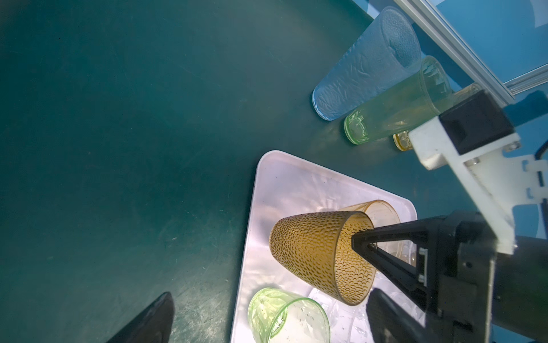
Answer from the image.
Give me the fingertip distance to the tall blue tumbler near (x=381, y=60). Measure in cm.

I'd put it at 27.4 centimeters.

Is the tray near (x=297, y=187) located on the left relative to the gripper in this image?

No

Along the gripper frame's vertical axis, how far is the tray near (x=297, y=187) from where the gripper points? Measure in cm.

The up/down offset of the tray near (x=297, y=187) from the tool axis, in the end effector's frame, is 4.5 centimeters down.

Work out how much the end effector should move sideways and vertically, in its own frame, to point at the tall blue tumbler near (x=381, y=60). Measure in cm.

Shift 13.8 centimeters to the right and 11.4 centimeters up.

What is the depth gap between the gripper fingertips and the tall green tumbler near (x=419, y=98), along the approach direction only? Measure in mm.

About 214 millimeters, forward only.

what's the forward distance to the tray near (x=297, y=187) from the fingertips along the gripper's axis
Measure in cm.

That'd be 20.6 centimeters.

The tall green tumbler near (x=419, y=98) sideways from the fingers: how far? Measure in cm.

That's 20.2 centimeters to the right.

